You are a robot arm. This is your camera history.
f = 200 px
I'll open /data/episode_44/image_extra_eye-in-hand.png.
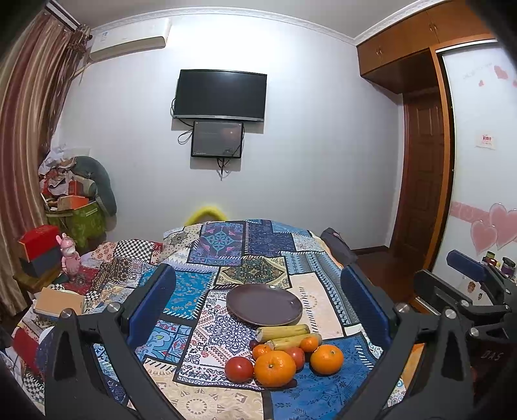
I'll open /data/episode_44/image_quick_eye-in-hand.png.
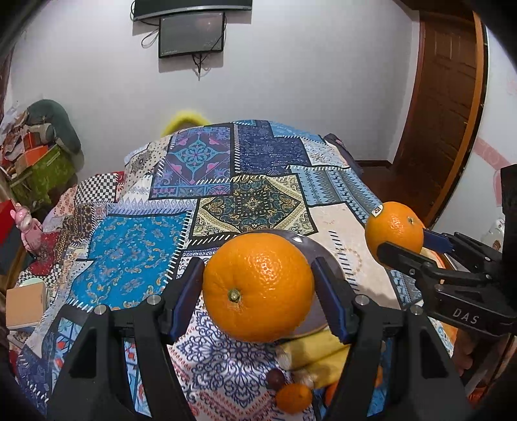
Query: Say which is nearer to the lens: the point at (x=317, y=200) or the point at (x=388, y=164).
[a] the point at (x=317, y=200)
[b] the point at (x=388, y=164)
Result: a
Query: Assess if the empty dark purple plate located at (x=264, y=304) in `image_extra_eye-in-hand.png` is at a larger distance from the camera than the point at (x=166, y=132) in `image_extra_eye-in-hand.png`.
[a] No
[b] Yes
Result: a
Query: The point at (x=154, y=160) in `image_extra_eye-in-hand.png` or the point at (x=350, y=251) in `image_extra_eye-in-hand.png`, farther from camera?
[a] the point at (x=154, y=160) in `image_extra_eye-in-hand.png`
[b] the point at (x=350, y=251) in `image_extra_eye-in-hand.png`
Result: b
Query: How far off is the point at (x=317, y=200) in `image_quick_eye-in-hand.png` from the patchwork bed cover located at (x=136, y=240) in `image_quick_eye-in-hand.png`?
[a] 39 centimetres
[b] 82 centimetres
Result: a
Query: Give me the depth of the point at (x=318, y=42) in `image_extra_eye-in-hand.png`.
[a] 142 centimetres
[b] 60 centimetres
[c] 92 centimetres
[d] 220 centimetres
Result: a
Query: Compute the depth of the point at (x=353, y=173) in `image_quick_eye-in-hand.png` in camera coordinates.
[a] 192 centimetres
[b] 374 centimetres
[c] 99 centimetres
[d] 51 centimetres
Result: d
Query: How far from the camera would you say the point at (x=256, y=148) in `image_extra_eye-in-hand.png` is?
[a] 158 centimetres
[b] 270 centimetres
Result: a
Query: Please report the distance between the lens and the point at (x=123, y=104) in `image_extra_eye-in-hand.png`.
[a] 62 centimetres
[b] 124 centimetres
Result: b
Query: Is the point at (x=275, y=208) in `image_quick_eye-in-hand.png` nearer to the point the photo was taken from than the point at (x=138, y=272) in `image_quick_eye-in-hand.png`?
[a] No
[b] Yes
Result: a
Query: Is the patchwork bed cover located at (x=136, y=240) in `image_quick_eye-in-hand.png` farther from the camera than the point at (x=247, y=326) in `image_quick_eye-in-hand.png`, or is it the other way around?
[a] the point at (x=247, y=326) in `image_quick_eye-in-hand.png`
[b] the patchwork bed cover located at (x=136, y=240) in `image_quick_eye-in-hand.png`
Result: b
